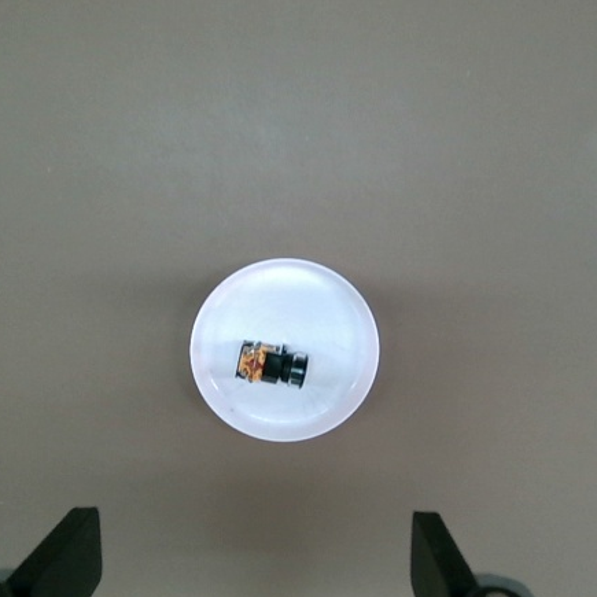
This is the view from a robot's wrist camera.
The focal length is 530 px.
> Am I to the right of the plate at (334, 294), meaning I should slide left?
No.
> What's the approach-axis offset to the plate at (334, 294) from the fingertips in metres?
0.362
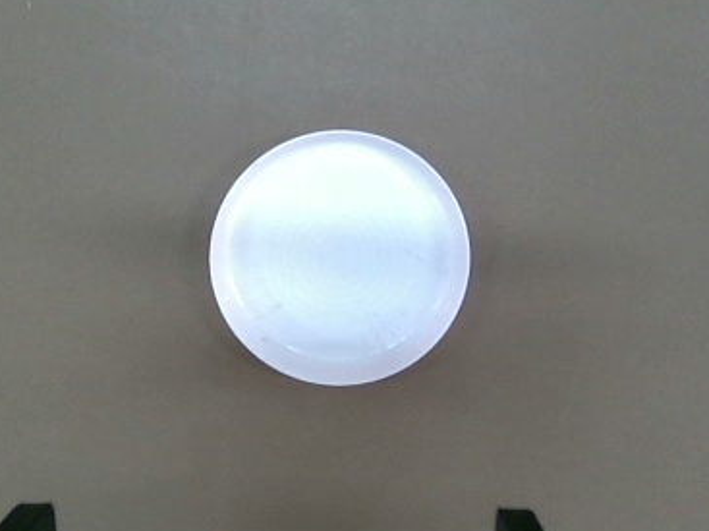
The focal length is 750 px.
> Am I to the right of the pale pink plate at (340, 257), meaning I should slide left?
No.
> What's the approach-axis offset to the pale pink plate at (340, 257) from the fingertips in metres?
0.381
